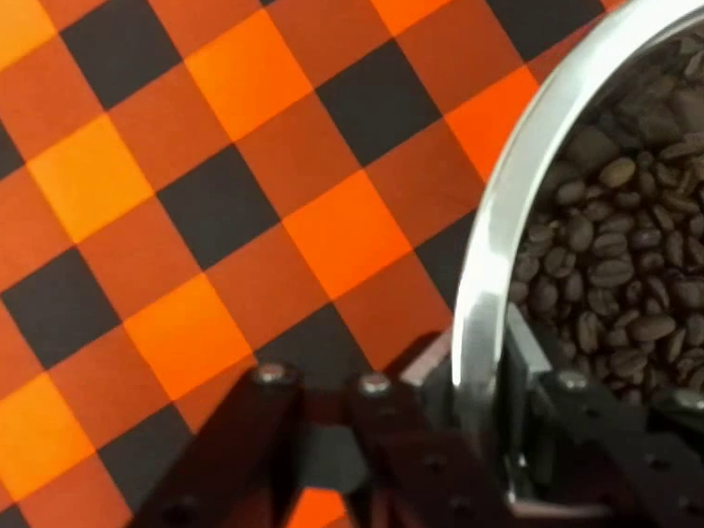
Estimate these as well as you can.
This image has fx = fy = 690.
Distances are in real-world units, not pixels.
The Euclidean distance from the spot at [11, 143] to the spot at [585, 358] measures 10 inches.
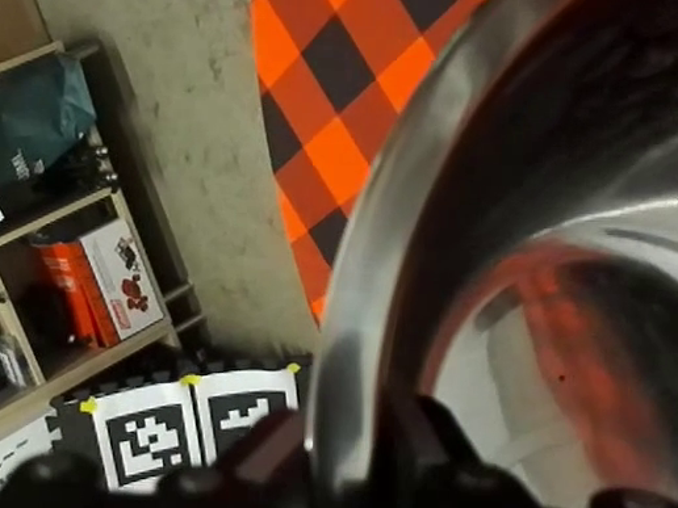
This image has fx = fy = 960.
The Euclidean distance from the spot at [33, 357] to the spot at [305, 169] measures 78 inches.
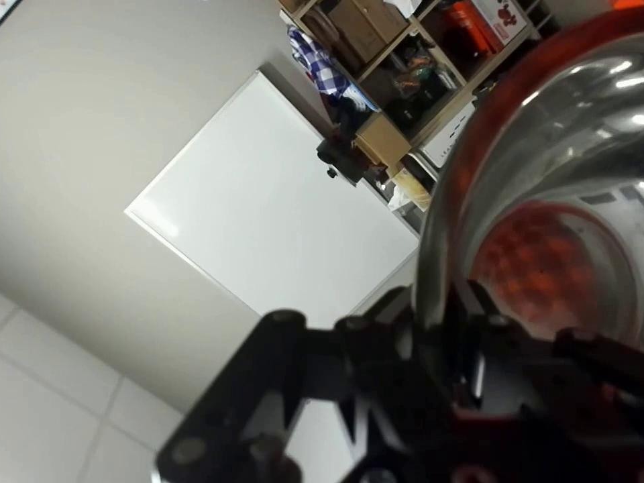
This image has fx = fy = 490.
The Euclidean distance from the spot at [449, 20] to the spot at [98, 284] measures 95 inches.
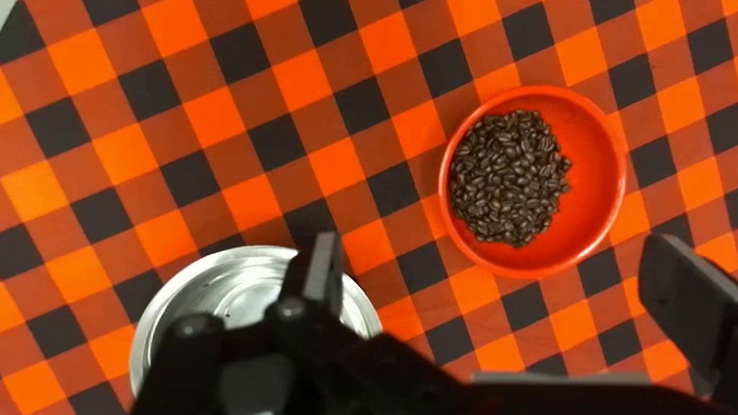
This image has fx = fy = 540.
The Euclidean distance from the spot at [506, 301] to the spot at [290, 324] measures 17 inches.
